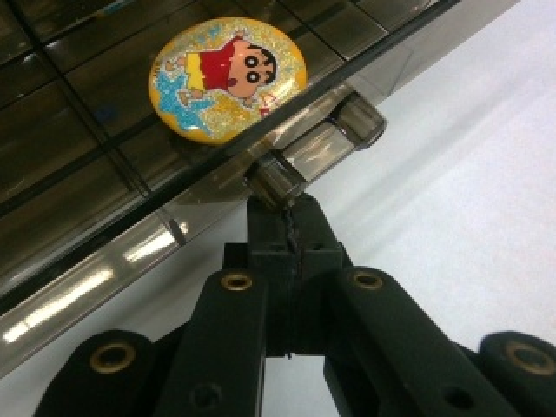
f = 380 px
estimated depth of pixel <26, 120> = 4.8 inches
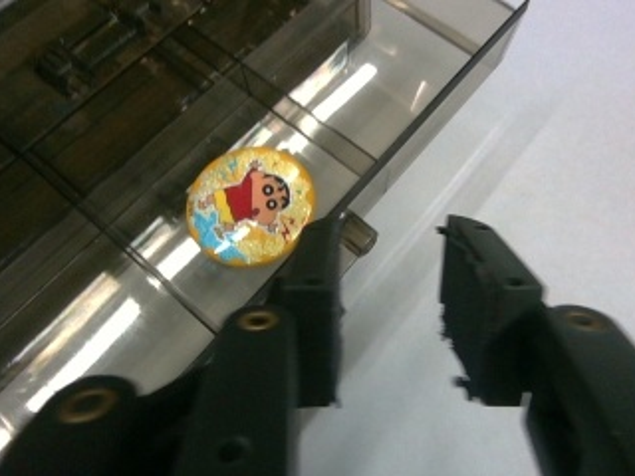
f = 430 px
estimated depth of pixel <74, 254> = 6.3 inches
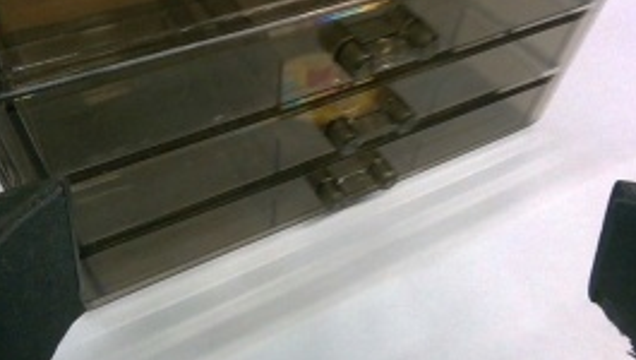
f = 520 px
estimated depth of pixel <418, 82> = 7.9 inches
